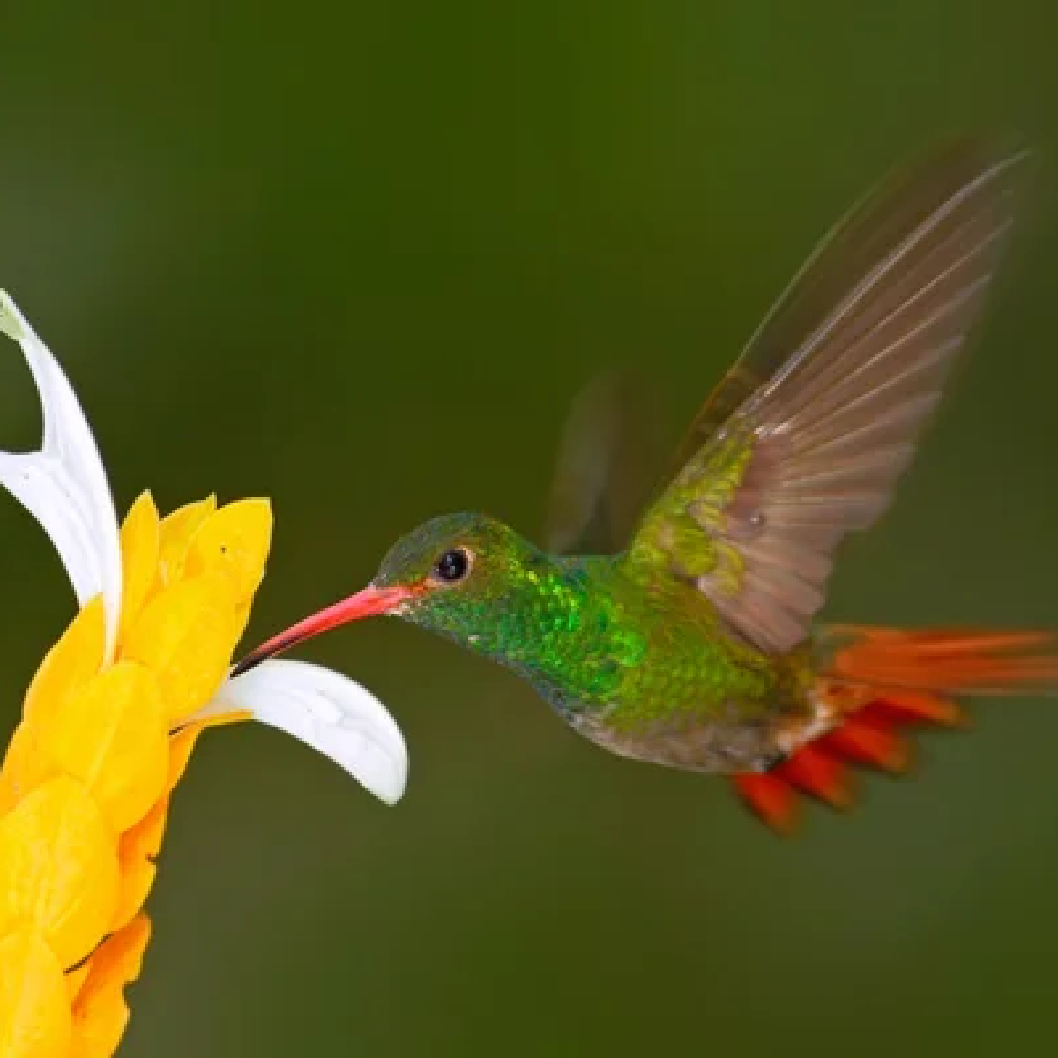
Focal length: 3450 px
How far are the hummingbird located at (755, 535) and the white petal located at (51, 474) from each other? Around 14.0 cm.
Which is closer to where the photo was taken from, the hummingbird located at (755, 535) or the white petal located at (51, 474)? The white petal.
